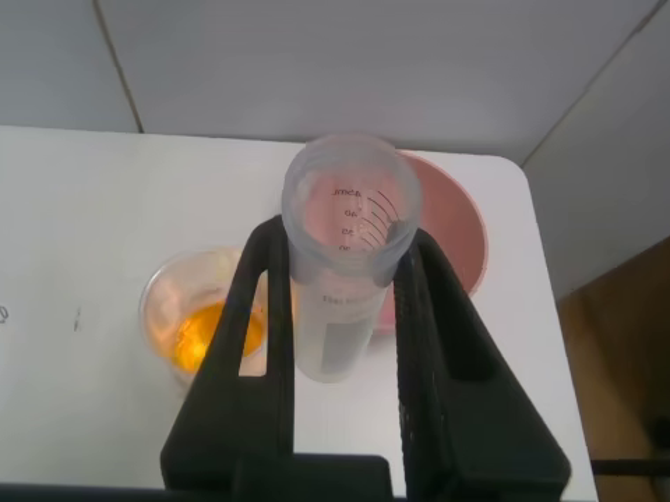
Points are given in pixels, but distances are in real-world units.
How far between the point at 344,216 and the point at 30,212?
0.376 m

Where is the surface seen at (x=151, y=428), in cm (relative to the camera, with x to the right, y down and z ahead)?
(-13.5, 13.1, 32.1)

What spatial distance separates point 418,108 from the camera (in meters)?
0.422

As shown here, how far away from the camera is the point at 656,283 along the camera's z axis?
123.1 centimetres

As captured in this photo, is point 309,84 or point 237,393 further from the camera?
point 309,84

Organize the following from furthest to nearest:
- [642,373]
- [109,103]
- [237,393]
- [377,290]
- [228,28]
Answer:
[642,373] → [109,103] → [228,28] → [377,290] → [237,393]

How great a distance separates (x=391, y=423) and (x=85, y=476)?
22.4cm

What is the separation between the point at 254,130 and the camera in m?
0.438

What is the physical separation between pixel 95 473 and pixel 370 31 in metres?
0.379

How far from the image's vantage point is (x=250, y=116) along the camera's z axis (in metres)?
0.420

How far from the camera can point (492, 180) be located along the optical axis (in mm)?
463

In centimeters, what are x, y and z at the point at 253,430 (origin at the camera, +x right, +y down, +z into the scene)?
(-1.3, 2.8, 7.0)

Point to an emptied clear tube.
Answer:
(346,251)

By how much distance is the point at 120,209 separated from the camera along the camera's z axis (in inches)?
15.54

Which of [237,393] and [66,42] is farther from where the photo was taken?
[66,42]

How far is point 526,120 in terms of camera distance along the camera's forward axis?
446mm

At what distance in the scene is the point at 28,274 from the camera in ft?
1.172

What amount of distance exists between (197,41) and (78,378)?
27.5 centimetres
